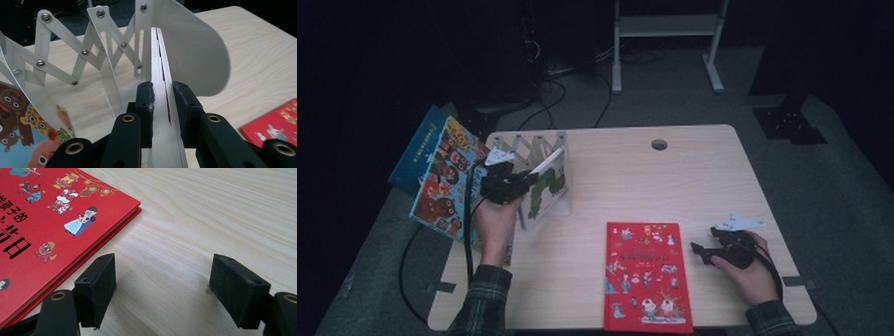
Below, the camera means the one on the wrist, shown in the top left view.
Q: Can you see whether the point at (172, 18) or the picture book at pixel (160, 116) is farther from the camera?
A: point at (172, 18)
Q: Can you see whether the point at (150, 21) or the point at (82, 32) is farther from the camera?
A: point at (82, 32)
Q: Can you see whether the white accordion book rack at pixel (87, 52) or the point at (272, 124) is farther from the camera?
A: point at (272, 124)
Q: Can you see whether the point at (175, 118) or the point at (33, 21) is farther from the camera?
A: point at (33, 21)
Q: depth from camera for the point at (185, 131)
Give it in cm. Just the number.
A: 7.9
